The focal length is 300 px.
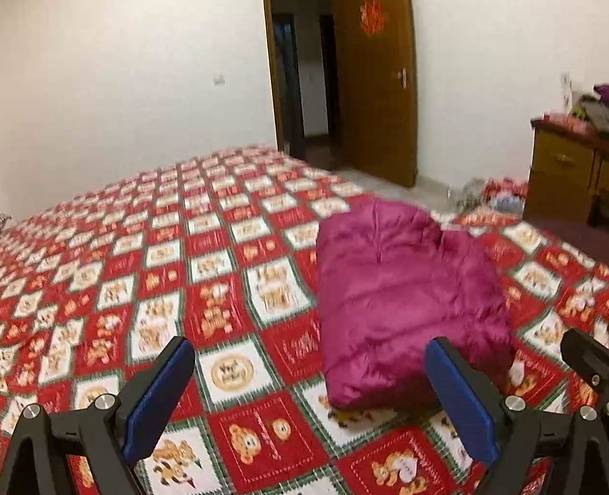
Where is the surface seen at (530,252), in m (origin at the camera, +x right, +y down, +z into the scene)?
(0.335, 0.005, 0.349)

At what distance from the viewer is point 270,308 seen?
36.9 centimetres

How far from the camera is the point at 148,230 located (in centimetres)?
64.8

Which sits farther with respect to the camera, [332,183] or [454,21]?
[454,21]

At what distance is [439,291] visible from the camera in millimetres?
225

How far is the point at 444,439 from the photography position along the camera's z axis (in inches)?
7.31

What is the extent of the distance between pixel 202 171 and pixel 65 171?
1.39 meters

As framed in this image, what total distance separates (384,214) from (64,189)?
217.8cm

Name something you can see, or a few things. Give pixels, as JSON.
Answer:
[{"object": "bedspread", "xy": [110, 288]}]

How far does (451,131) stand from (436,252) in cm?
182.9

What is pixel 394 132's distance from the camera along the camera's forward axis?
2159 mm

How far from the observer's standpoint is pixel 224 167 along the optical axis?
103.3 centimetres

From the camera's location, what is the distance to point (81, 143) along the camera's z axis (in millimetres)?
1522

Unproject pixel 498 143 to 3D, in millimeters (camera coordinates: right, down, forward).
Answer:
(1124, -611, 1390)

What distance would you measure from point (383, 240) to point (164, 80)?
2066mm

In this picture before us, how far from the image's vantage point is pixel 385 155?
7.681 feet

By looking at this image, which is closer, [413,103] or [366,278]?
[366,278]

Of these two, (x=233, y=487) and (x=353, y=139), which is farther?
(x=353, y=139)
